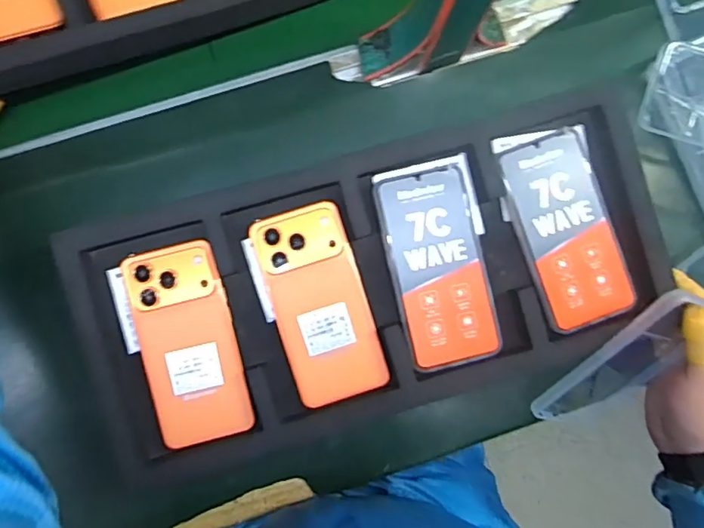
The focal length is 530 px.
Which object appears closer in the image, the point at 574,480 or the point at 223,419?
the point at 223,419

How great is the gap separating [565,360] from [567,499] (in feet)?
3.409

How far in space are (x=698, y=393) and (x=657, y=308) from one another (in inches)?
3.03

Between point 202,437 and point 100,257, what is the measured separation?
173mm

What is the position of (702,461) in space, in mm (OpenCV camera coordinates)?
(277, 156, 421)

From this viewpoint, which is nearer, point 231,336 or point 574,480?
point 231,336

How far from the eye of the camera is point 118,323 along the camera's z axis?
17.76 inches

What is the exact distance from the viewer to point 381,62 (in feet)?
1.611

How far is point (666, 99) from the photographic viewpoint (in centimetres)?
52.9

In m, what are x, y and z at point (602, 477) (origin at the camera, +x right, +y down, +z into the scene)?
(0.592, 0.506, 1.256)

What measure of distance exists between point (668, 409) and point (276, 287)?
0.346 meters

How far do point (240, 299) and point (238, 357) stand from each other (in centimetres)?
4.8

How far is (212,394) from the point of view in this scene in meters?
0.444

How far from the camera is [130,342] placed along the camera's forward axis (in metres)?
0.445

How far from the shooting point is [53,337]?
0.501m

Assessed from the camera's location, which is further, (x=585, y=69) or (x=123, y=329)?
(x=585, y=69)

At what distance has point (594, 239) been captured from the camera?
460 millimetres

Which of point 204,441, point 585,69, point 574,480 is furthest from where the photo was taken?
point 574,480

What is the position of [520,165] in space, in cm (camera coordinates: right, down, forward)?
(14.4, -8.4, 45.5)

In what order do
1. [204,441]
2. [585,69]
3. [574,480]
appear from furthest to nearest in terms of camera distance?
[574,480]
[585,69]
[204,441]

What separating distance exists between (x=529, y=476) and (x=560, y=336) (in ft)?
3.519

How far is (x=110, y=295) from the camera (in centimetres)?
45.0

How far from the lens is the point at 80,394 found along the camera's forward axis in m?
0.488
